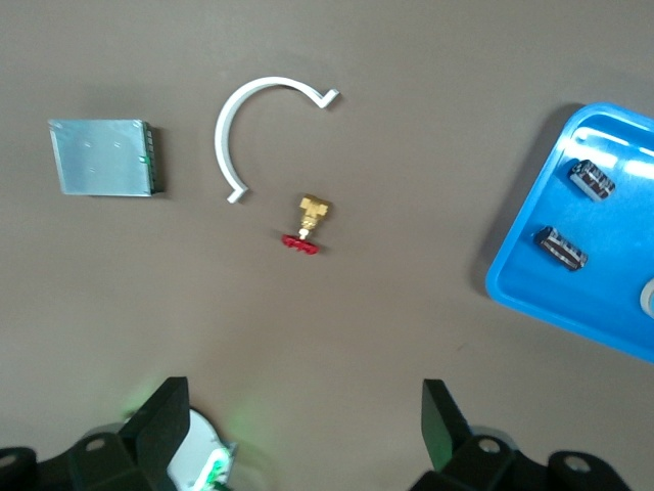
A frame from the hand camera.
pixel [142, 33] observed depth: 506 mm
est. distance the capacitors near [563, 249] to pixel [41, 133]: 725 mm
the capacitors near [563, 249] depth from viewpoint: 488 mm
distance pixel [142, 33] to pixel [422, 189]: 415 mm
